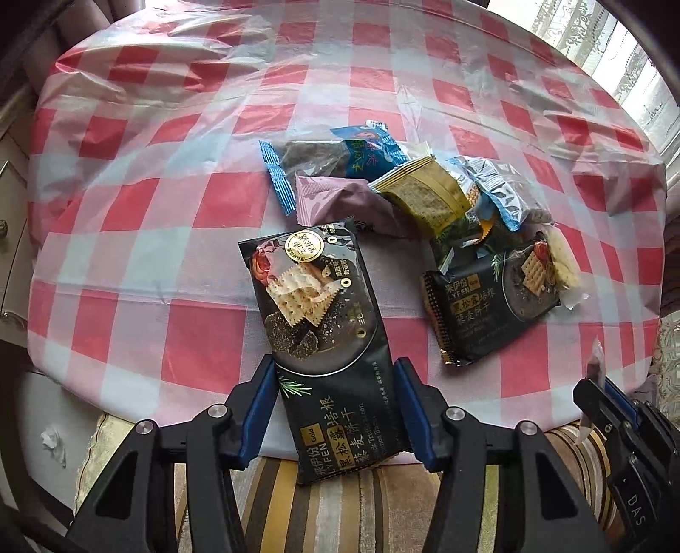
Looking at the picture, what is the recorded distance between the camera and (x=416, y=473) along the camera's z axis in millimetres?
117

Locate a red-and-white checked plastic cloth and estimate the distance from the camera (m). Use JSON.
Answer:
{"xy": [178, 204], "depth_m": 0.178}

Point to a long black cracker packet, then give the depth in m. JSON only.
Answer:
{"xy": [327, 323], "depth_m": 0.117}

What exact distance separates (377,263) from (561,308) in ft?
0.57

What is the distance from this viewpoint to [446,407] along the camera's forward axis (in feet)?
0.27

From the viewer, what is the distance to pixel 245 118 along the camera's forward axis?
214mm

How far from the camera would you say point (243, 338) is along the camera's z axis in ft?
0.49

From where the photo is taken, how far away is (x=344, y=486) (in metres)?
0.11

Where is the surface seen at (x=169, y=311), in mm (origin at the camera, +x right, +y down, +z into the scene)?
(-112, 11, 151)

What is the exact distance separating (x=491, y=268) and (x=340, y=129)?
0.15m

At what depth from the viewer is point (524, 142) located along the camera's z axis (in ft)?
0.79

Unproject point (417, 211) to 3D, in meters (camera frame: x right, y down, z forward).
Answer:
(0.045, -0.046, 0.136)

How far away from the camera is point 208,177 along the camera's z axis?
0.19 metres

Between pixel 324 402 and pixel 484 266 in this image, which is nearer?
pixel 324 402

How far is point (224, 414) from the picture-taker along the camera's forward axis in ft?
0.24

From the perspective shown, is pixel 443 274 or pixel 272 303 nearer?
pixel 272 303

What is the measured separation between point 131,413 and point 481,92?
527mm

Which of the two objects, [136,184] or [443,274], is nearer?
[443,274]

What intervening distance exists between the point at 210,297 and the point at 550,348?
25.8 cm
